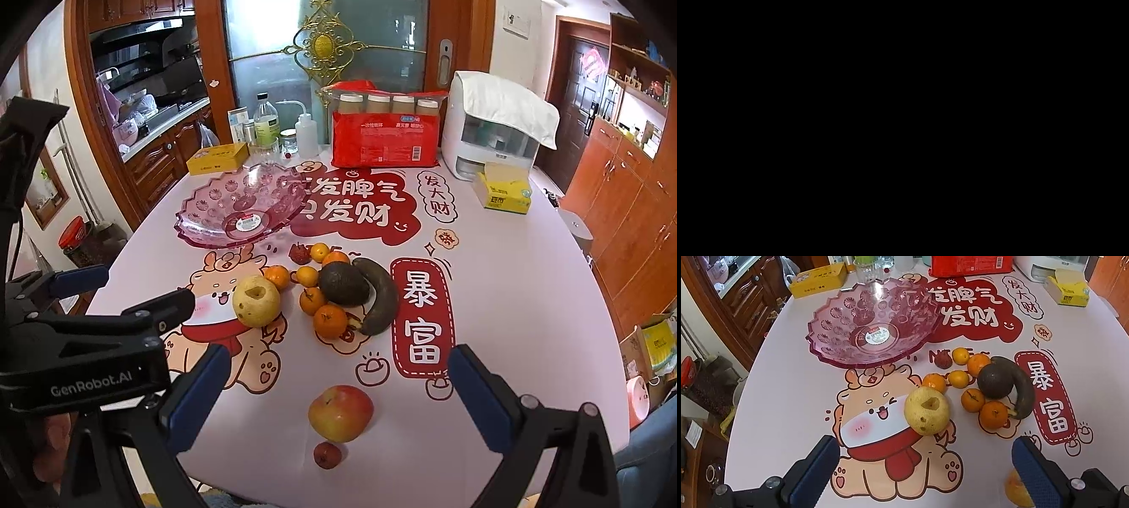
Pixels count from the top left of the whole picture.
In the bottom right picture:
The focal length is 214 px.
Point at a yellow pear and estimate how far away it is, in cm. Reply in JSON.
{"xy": [927, 410], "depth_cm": 29.4}
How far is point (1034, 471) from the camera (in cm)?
8.2
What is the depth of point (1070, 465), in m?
0.283
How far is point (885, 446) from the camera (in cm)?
32.2
